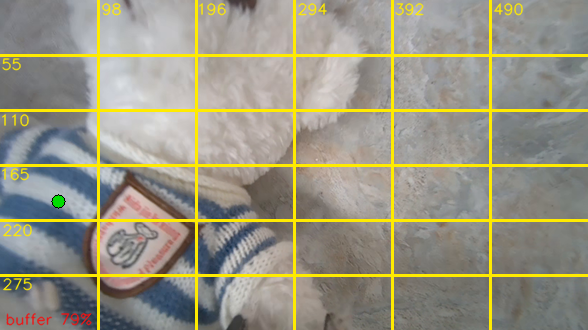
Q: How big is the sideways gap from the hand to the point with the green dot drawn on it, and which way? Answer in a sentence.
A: Measured sideways from the fingers, the position of the point with the green dot drawn on it is 8.5 centimetres to the left.
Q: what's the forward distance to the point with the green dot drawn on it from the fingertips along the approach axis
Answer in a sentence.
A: Measured along the approach axis, the fingertips are short of the point with the green dot drawn on it by 2.3 centimetres.
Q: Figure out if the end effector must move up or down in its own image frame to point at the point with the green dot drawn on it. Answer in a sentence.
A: For the fingers to point right at the point with the green dot drawn on it, the wrist-cam view says move up.
